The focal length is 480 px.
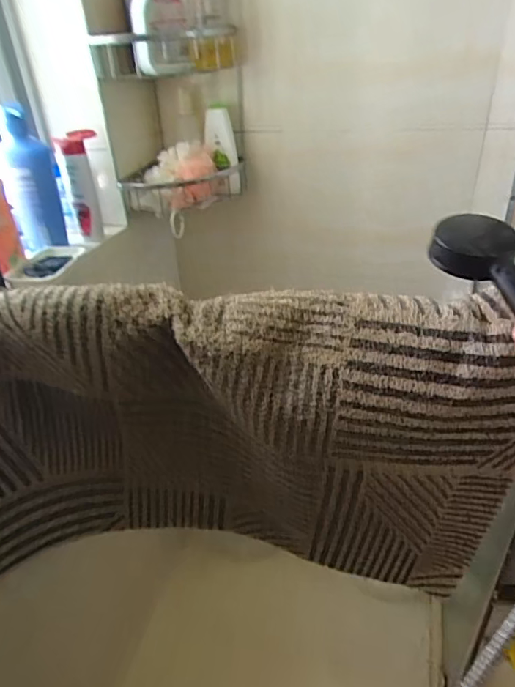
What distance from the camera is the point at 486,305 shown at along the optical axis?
21.47 inches

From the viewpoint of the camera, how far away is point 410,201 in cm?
97.7

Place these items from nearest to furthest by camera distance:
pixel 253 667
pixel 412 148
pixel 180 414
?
pixel 180 414 → pixel 412 148 → pixel 253 667

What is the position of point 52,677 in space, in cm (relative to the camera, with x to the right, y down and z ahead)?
(-45.2, 73.6, 106.0)

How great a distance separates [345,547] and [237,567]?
1.974ft

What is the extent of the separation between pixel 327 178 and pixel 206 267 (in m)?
0.33

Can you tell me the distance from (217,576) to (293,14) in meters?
1.25

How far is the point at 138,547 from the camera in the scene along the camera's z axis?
1232 mm

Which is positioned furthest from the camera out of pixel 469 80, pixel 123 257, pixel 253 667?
pixel 253 667

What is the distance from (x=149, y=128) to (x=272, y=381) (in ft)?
2.26

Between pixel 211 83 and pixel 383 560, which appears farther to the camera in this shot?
pixel 211 83

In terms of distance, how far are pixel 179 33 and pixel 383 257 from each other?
0.57 metres

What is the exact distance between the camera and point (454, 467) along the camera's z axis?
23.91 inches

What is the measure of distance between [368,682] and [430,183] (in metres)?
1.09

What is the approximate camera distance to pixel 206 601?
121.5 cm

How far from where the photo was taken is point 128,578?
3.953 feet

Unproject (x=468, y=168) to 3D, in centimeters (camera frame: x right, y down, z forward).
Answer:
(40.0, -33.3, 90.7)

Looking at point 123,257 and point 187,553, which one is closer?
point 123,257

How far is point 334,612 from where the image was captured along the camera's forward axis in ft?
3.87

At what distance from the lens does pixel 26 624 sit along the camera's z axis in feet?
3.55

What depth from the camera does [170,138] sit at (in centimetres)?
107.2

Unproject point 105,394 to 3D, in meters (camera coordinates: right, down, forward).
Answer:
(-0.209, 0.070, 0.665)

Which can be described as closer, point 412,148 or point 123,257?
point 412,148
